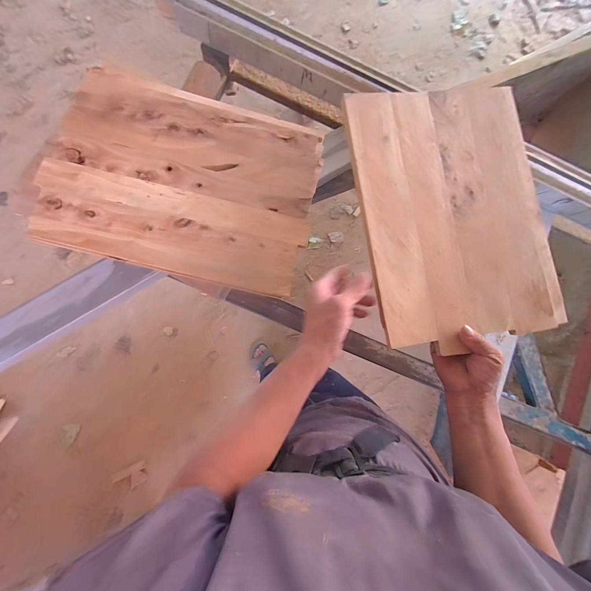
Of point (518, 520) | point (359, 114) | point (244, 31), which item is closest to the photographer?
point (518, 520)

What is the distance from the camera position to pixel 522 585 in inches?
7.65

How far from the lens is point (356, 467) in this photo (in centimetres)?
31.5

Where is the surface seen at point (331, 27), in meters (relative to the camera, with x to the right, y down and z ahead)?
(0.204, -1.520, 1.617)

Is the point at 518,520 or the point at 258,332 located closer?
the point at 518,520

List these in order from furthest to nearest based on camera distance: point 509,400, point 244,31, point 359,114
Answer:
point 509,400, point 244,31, point 359,114

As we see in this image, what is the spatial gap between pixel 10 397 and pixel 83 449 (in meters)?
0.388

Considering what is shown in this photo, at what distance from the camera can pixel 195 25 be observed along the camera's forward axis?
56.6 centimetres

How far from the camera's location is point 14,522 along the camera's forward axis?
1.231 m

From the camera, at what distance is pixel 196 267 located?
0.460 m

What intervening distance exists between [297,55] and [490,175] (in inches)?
16.73

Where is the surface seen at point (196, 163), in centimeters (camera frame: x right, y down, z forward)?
(-16.2, -21.6, 46.6)

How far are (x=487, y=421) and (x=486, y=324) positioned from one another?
0.136m

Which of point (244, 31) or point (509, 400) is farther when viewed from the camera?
point (509, 400)

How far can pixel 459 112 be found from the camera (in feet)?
1.507

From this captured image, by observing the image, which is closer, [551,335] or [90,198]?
[90,198]

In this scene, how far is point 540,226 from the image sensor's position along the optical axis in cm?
44.9

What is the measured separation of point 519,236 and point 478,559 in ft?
1.412

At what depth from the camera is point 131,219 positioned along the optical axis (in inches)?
17.71

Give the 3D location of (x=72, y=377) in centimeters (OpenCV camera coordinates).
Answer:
(-101.3, 37.1, 129.5)

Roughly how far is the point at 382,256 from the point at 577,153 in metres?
1.487

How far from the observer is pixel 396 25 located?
1.642 meters

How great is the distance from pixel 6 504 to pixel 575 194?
2.248 meters
